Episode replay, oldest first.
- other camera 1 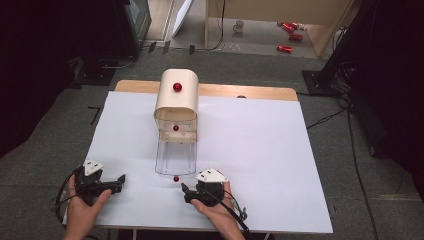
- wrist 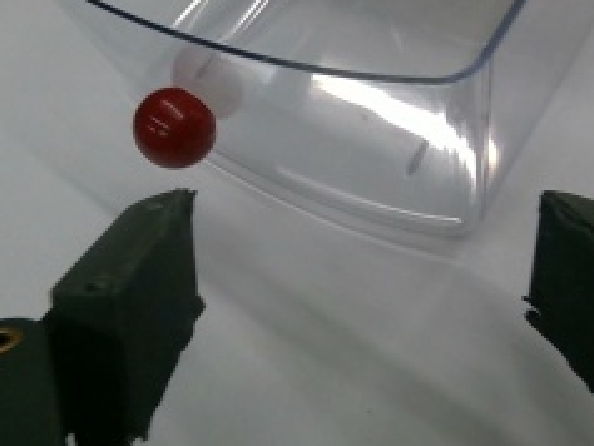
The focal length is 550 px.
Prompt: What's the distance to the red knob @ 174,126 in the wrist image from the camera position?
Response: approximately 4 inches

